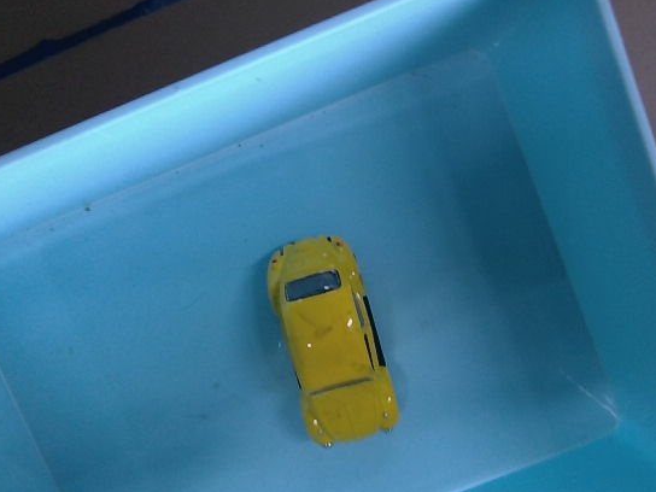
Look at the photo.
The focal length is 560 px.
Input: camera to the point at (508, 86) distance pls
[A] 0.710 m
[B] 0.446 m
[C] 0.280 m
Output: C
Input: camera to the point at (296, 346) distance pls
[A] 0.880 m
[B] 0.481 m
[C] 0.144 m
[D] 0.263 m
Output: D
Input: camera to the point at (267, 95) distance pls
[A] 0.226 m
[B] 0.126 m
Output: A
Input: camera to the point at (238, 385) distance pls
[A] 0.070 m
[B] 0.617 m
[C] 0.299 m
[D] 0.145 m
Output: C
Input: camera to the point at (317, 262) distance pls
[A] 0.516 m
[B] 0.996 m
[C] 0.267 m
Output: C
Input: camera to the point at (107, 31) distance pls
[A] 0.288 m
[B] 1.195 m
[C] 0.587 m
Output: A
